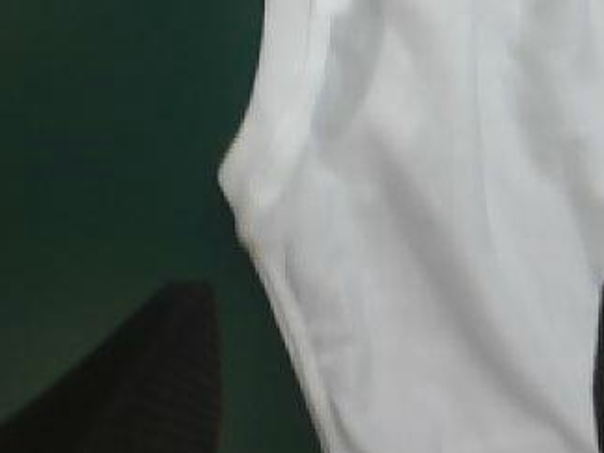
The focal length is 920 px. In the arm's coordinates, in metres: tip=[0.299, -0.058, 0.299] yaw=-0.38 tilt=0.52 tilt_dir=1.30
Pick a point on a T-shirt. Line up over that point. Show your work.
T-shirt: pixel (599, 38)
Going straight down, the gripper lands at: (449, 282)
Error right in the image: about 0.059 m
Error up in the image: about 0.089 m
Image right, in the arm's axes = (cos(yaw), sin(yaw)) = (cos(-0.38), sin(-0.38)) = (0.929, -0.371)
Image up, in the arm's axes = (-sin(yaw), cos(yaw)) = (0.371, 0.929)
Move = error right * image right + error up * image up = 0.059 * (0.929, -0.371) + 0.089 * (0.371, 0.929) = (0.088, 0.061) m
Goal = tip + move = (0.299, -0.058) + (0.088, 0.061) = (0.387, 0.003) m
Distance to move = sqrt(0.088^2 + 0.061^2) = 0.107 m
Lined up already (within 0.02 m)? 0.107 >= 0.02, so no
